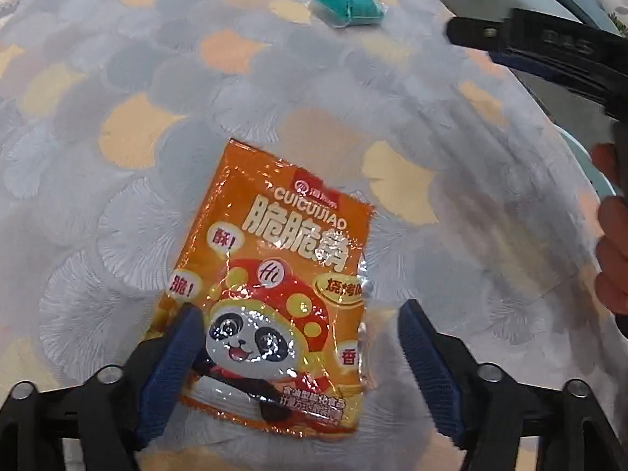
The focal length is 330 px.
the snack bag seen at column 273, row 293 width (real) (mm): 79
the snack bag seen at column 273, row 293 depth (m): 0.13
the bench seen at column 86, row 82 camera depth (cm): 17
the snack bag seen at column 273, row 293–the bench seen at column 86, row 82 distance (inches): 7
